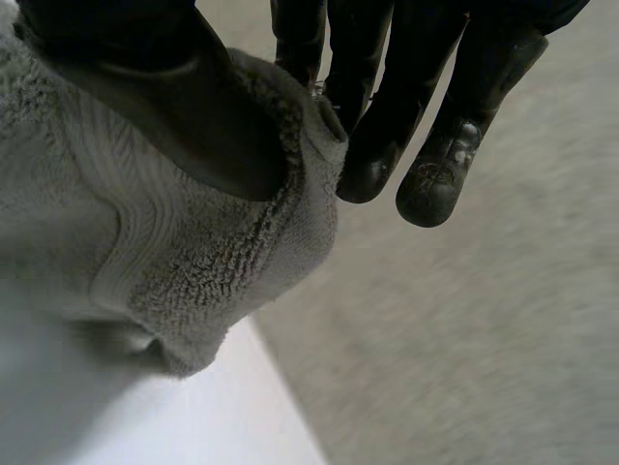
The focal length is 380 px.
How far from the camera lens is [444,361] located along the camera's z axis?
67.8 cm

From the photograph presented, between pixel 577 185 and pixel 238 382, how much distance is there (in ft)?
2.141

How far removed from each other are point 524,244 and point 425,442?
0.393 metres

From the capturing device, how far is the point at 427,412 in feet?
2.235

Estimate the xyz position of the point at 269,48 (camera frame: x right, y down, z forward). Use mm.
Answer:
(-75, -367, 773)

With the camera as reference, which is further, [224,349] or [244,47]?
[244,47]

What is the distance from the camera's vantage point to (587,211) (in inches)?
24.95

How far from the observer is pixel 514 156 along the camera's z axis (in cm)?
66.3

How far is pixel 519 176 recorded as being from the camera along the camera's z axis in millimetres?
660

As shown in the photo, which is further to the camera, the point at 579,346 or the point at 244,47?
the point at 244,47

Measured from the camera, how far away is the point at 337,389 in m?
0.719

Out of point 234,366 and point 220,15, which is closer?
point 234,366

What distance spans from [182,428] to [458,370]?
0.473m

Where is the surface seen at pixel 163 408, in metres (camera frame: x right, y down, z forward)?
(-0.167, 0.211, 0.446)

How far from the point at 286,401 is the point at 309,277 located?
0.234 m

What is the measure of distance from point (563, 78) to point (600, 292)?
1.199ft

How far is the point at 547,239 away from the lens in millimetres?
646

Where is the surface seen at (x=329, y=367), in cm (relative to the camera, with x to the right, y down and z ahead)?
(4.4, 26.3, 72.4)

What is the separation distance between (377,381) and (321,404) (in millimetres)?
118

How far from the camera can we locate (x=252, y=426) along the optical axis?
0.578 m

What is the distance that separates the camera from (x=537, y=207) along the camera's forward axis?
2.139ft
